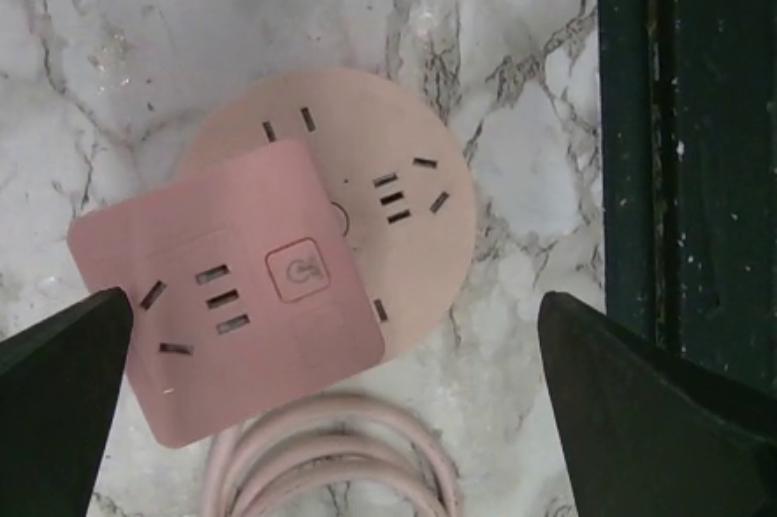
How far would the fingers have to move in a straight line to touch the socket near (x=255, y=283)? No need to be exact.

22 mm

